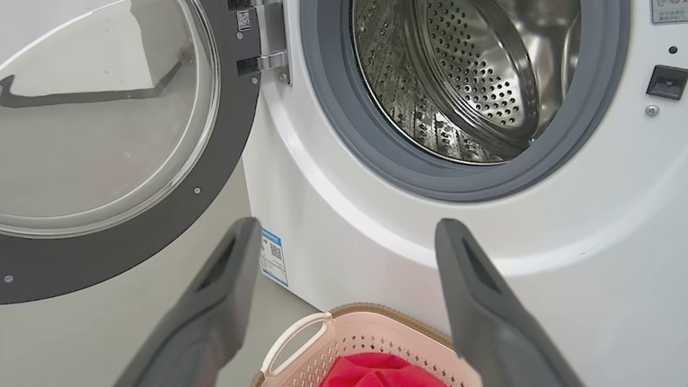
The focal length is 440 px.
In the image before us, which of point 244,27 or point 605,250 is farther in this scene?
point 244,27

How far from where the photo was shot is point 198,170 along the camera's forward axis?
0.49 metres

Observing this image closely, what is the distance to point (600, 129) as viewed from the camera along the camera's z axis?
347 mm

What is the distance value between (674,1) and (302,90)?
372 millimetres

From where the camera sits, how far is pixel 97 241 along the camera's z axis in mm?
446

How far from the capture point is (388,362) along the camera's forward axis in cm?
52.2

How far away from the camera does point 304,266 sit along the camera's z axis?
684mm

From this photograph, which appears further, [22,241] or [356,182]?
[356,182]

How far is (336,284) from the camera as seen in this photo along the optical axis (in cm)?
64.9

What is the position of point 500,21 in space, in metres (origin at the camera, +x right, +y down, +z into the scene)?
(0.243, -0.267, 0.678)

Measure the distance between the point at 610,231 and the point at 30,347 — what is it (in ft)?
2.62

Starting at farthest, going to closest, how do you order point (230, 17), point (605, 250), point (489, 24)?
point (489, 24), point (230, 17), point (605, 250)

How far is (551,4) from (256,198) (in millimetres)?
517

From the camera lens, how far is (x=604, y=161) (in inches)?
14.03

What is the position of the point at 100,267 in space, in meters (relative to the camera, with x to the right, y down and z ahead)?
(-0.256, 0.077, 0.461)

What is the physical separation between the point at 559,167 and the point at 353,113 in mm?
237

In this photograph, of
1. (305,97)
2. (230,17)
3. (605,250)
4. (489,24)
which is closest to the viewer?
(605,250)

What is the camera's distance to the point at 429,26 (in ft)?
2.40

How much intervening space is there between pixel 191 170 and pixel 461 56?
48.3cm

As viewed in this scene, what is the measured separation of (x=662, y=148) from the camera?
0.32 m

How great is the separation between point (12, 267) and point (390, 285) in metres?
0.40

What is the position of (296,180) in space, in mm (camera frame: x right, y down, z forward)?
(-65, -18, 601)

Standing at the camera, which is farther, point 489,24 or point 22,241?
point 489,24
